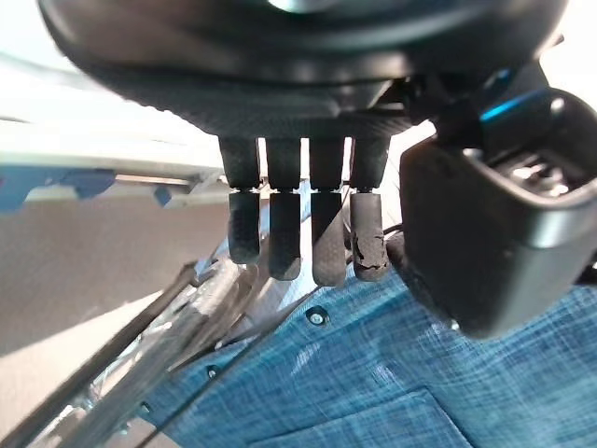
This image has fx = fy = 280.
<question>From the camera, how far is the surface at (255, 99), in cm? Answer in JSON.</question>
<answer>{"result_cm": 5.9}</answer>
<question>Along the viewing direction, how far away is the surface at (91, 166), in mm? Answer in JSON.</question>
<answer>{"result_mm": 262}</answer>
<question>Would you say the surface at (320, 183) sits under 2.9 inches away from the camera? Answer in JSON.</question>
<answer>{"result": false}</answer>
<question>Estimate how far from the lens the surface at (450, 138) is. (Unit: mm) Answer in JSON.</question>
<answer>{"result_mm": 61}</answer>
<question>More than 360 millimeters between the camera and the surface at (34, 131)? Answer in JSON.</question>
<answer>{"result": false}</answer>
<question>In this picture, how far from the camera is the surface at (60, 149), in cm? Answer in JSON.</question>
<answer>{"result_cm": 23.3}</answer>
